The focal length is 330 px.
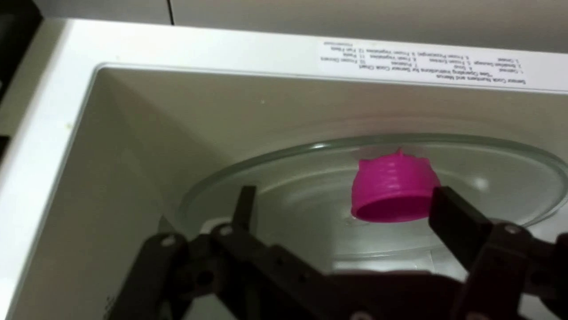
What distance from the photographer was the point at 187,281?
11.0 cm

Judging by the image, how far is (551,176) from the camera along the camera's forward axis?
0.25 m

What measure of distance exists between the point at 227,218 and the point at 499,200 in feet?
0.86

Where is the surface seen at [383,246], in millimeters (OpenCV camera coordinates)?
(145, 127, 480)

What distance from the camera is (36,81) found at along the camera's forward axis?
0.531 ft

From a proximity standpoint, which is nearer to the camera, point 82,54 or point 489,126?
point 82,54

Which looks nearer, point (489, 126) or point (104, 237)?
point (104, 237)

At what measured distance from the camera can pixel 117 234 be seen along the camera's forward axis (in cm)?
21.3

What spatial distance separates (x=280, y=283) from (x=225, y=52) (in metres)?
0.14

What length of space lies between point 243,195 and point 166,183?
0.17m

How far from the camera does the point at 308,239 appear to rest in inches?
16.94

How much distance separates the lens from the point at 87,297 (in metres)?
0.18

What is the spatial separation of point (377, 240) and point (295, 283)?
1.291 feet

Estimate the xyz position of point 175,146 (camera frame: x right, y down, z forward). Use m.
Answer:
(-0.081, -0.011, 0.240)

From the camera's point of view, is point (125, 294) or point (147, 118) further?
point (147, 118)

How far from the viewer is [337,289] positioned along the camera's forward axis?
7.7 centimetres

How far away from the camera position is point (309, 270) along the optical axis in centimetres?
8.8
